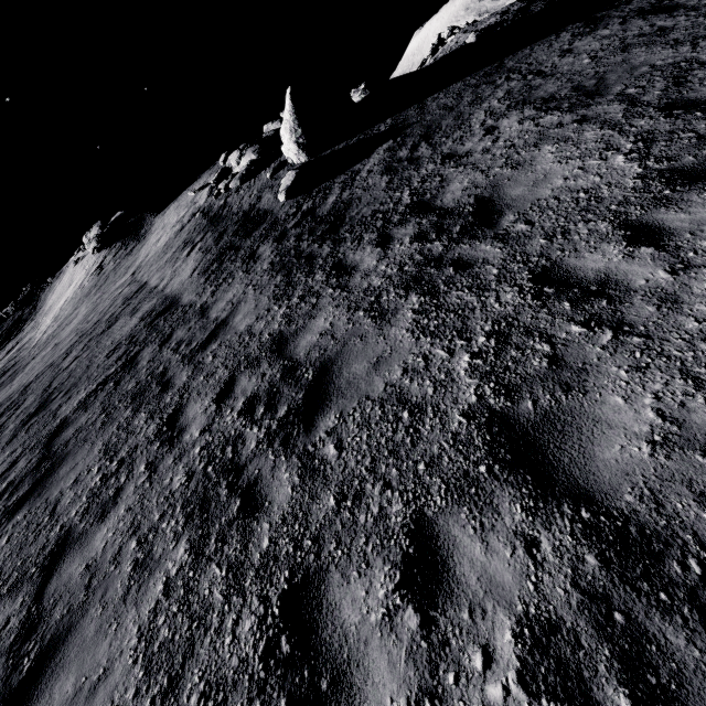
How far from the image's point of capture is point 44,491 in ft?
19.9

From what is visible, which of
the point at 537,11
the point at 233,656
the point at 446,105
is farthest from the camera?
the point at 537,11

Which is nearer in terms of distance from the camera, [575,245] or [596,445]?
[596,445]

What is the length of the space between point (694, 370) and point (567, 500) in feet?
4.60

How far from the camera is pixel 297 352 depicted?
5.50 m

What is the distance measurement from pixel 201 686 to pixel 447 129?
11826mm

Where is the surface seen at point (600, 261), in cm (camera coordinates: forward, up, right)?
(387, 100, 271)

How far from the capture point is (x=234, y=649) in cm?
273

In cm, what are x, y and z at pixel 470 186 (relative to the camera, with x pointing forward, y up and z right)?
(680, 320, 226)

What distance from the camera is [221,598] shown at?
10.1 feet

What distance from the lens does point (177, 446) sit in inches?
204

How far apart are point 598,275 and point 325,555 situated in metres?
3.86

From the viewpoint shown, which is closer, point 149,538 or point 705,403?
point 705,403

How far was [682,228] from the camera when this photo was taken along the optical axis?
3.67 meters

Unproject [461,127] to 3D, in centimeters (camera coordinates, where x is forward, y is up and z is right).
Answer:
(941, 601, 290)

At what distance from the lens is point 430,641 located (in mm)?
2209

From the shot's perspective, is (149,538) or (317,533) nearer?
(317,533)

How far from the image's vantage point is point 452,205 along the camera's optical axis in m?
6.64

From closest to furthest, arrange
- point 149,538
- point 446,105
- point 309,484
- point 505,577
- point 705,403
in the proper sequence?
1. point 505,577
2. point 705,403
3. point 309,484
4. point 149,538
5. point 446,105

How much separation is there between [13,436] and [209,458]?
7797 millimetres

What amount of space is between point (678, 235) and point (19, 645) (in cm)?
818

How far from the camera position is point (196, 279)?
36.4ft

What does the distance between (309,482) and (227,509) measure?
102cm
